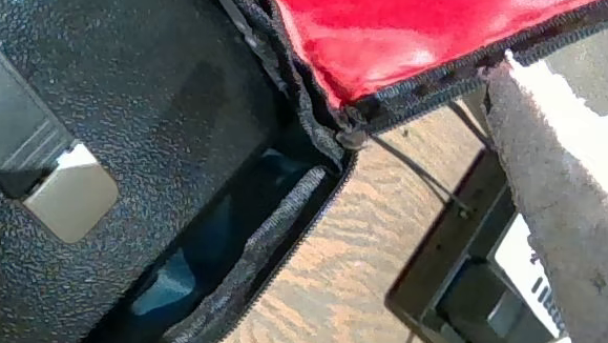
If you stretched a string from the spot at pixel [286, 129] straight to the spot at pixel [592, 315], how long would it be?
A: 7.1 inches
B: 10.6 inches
A
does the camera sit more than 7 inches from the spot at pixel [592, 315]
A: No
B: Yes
A
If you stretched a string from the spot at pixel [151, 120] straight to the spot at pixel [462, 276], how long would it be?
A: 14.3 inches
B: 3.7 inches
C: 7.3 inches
A
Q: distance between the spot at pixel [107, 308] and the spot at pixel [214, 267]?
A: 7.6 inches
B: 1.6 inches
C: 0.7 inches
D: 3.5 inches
B
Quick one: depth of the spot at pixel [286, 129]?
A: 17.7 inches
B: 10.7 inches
B
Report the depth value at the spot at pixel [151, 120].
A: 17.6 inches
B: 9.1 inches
B
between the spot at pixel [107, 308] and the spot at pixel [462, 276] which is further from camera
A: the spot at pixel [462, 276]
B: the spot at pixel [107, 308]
A
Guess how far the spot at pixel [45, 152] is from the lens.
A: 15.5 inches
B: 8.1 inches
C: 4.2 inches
B
